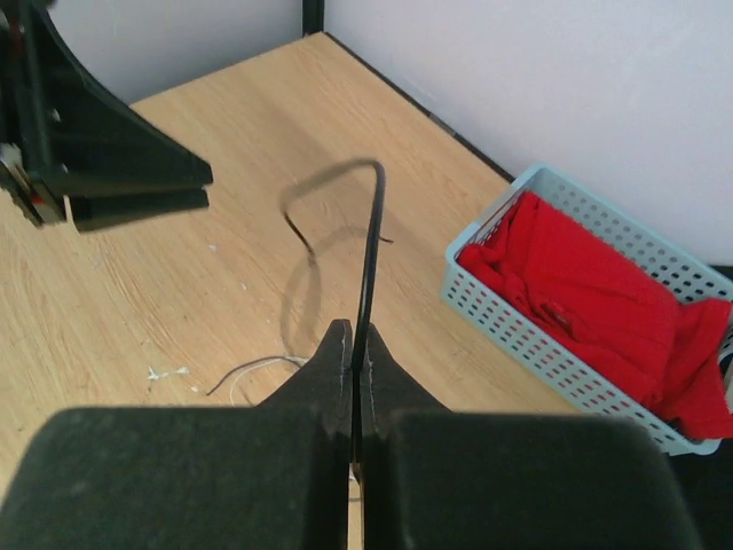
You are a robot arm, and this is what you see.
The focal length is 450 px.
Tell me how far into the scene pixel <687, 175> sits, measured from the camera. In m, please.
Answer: 0.495 metres
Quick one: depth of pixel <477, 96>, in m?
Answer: 0.653 metres
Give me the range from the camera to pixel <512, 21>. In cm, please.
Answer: 55.2 centimetres
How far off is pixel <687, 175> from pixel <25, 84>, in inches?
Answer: 23.3 inches
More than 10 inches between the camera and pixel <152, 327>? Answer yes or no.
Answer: yes
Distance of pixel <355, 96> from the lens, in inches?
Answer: 27.8 inches
